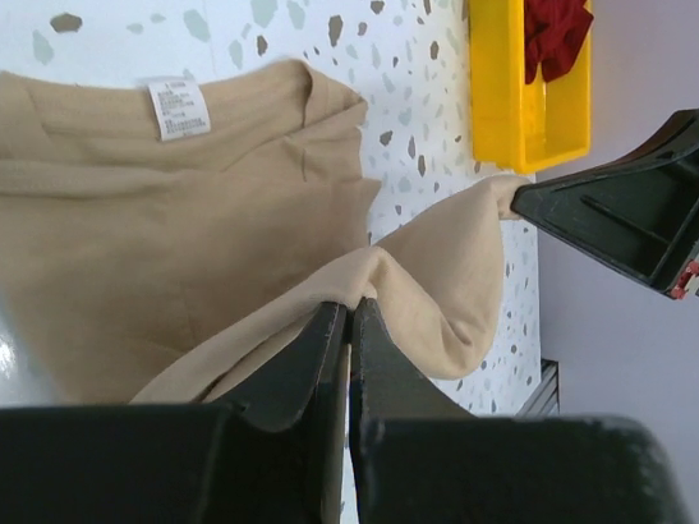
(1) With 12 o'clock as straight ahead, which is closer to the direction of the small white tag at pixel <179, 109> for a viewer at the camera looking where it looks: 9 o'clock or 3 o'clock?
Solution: 9 o'clock
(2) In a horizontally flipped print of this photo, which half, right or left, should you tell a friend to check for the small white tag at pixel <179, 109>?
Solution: right
